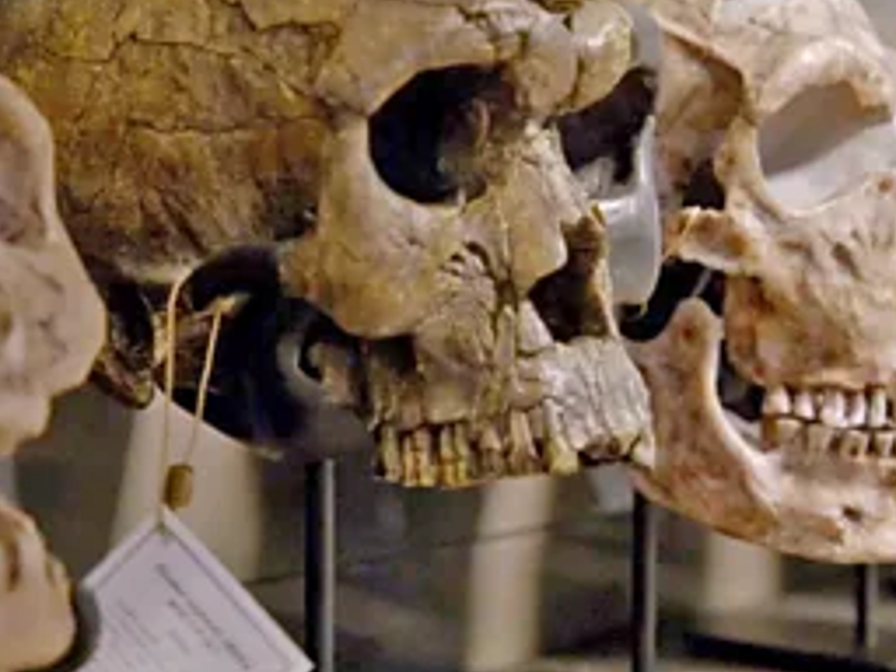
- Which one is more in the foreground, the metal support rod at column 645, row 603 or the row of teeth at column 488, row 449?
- the row of teeth
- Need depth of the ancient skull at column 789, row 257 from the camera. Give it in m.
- about 1.18 meters
